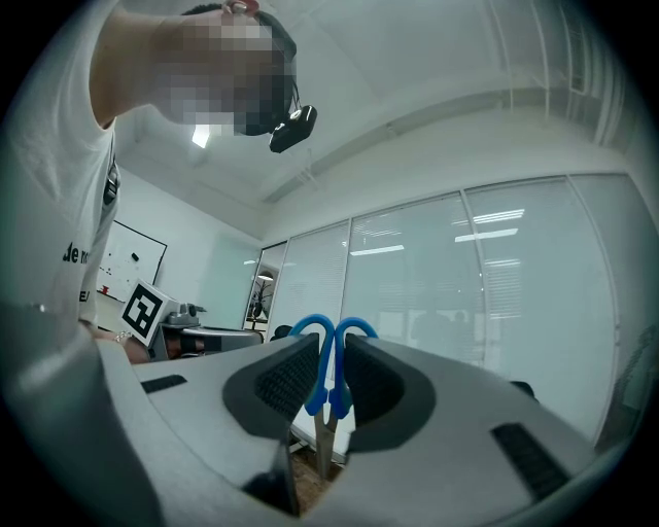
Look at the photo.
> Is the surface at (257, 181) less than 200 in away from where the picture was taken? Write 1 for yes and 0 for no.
1
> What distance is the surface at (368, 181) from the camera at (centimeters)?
The depth is 158.7 cm.
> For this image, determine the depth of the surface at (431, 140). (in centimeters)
122.4 cm, roughly.
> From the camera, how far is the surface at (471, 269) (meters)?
It's roughly 0.783 m from the lens.
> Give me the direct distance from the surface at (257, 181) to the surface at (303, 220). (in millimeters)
The distance is about 1310 mm.
